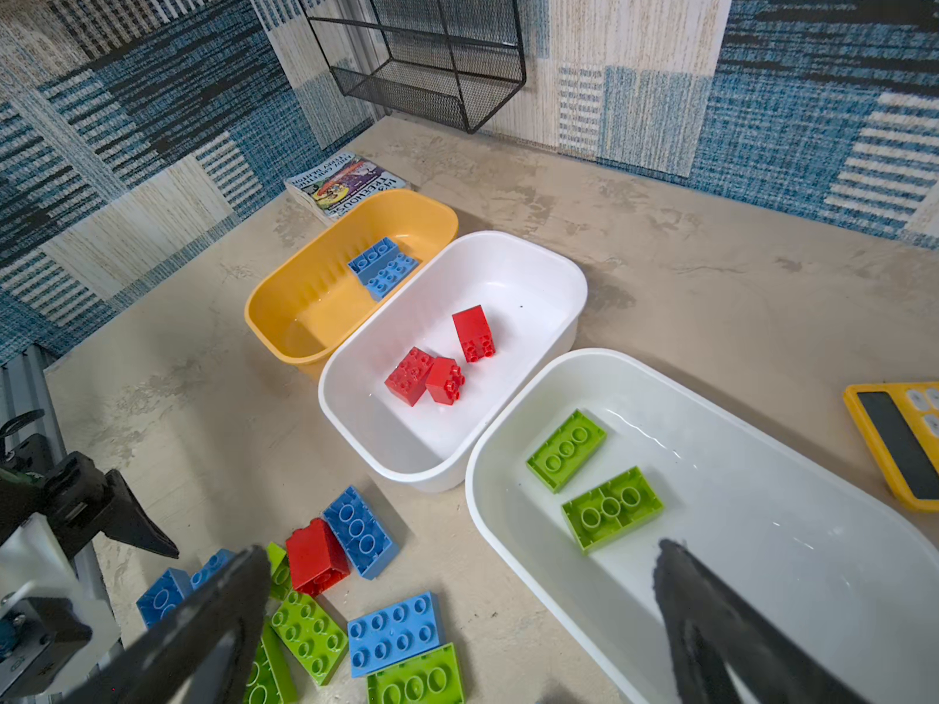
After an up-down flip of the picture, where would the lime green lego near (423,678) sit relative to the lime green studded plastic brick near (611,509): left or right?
Left.

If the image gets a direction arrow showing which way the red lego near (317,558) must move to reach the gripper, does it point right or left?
Right.

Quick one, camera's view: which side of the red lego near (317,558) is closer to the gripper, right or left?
Right.

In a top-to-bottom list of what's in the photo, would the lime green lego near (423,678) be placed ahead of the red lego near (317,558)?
No.

